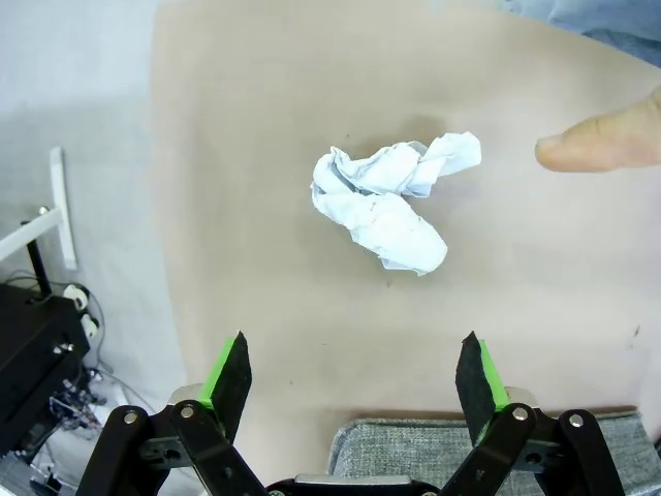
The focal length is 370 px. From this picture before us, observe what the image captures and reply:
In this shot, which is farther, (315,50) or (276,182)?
(276,182)

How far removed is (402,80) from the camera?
15.6cm

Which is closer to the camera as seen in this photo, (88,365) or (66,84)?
(66,84)

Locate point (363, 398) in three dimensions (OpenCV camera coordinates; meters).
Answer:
(0.018, 0.096, 0.236)

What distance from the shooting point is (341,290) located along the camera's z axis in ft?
0.665

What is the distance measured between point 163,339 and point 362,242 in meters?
1.452

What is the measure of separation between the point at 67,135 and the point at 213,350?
4.221 feet

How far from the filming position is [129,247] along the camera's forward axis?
1.205 metres

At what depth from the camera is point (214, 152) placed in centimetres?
17.6

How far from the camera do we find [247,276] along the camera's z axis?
0.203 m

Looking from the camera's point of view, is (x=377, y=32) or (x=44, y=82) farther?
(x=44, y=82)

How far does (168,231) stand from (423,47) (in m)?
0.163

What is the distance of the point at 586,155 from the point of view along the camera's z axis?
0.092 m

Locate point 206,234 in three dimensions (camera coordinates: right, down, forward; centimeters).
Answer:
(-7.0, -1.1, 19.5)

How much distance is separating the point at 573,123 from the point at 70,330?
1593 millimetres

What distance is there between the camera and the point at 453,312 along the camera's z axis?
0.203 meters

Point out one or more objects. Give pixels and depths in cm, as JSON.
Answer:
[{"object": "paper ball", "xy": [387, 207], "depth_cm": 13.8}]

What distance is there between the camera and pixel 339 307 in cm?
20.7
